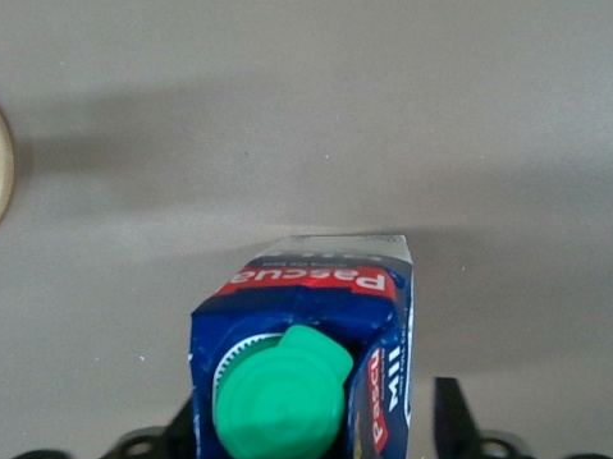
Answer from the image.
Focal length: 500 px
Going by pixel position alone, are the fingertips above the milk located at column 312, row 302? no
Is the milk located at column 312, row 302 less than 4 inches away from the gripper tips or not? yes
